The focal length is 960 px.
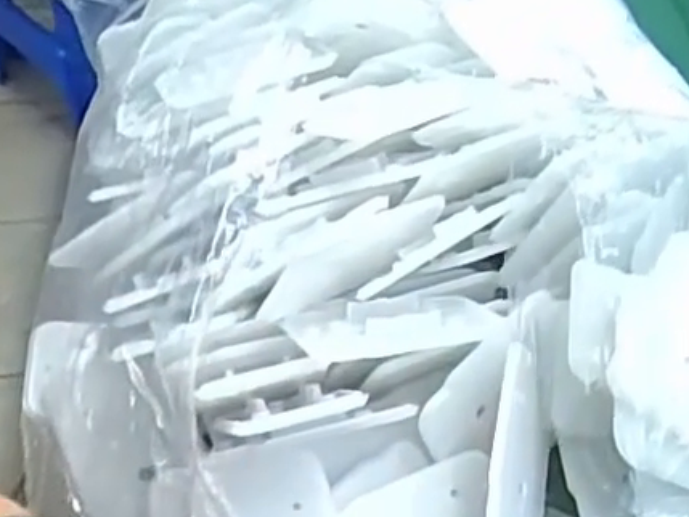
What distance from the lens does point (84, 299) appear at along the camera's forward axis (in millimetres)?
368

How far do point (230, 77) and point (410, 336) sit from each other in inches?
5.34

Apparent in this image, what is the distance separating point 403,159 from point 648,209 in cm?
8.6

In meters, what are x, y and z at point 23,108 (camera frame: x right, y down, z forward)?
(-0.516, -0.241, 1.616)

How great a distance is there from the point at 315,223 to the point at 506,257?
0.069 metres

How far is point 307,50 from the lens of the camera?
0.377 metres

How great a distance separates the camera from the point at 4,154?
1.453m

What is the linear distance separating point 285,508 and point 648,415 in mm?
114

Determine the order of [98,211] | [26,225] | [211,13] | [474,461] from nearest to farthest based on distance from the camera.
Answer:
[474,461] < [98,211] < [211,13] < [26,225]

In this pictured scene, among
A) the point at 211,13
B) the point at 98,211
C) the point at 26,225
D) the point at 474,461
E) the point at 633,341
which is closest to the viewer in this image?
the point at 633,341

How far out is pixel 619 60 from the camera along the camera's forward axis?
358mm

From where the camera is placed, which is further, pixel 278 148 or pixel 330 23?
pixel 330 23

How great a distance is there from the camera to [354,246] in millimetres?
317

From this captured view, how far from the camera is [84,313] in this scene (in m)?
0.366

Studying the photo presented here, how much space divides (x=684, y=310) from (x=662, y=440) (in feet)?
0.150

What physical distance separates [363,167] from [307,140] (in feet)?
0.076

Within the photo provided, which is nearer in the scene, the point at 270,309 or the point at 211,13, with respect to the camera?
the point at 270,309

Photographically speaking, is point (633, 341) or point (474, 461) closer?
point (633, 341)

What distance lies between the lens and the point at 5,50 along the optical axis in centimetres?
156.4

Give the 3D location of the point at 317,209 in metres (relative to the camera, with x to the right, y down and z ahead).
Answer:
(-0.009, -0.016, 0.325)

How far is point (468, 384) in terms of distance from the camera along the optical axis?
31.6cm

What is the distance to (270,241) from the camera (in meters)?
0.316

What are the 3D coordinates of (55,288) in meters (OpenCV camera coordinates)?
(-0.108, 0.011, 0.371)
